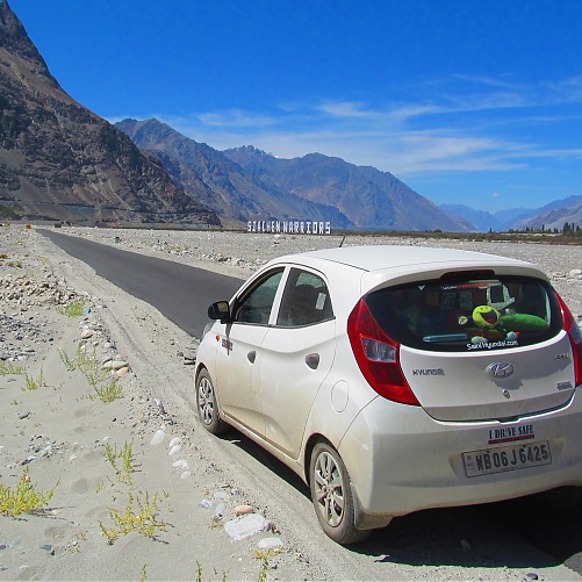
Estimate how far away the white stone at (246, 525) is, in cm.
444.5
